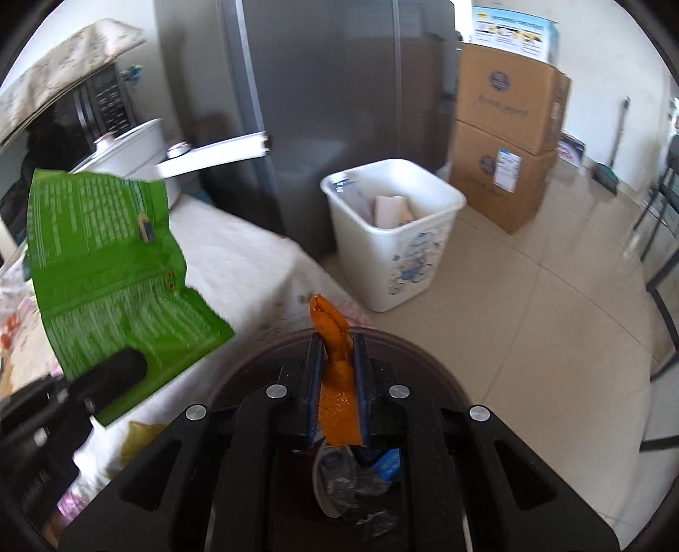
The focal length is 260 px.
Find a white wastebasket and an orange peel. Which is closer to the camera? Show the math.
White wastebasket: at (395, 237), depth ≈ 40.8 cm
Orange peel: at (335, 382), depth ≈ 11.1 cm
Compare the depths: 11.1 < 40.8
Closer: orange peel
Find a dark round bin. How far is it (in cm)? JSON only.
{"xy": [429, 365], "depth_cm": 23.1}
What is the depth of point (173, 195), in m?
0.416
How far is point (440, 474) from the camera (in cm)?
4.5
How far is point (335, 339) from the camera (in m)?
0.116
